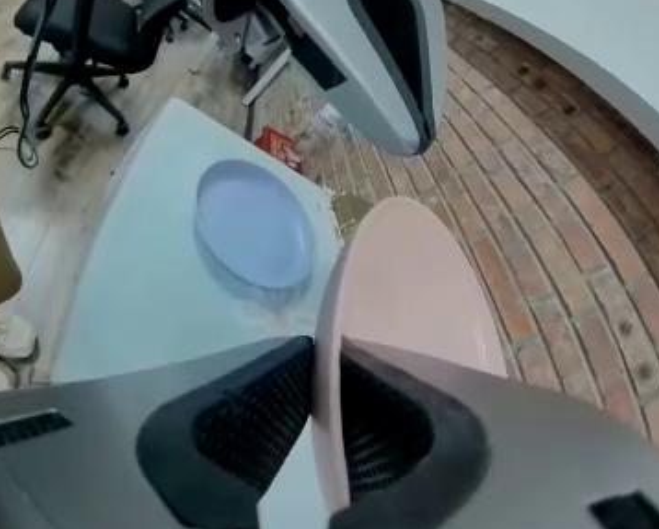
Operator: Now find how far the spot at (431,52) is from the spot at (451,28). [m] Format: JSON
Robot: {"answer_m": 1.158}
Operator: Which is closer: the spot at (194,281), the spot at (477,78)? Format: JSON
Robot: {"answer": "spot at (194,281)"}
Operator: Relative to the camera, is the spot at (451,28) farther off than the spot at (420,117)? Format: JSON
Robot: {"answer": true}
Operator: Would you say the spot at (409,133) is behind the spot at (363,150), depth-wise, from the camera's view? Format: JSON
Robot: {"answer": false}
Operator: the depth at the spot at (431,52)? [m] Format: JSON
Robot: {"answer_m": 0.110}
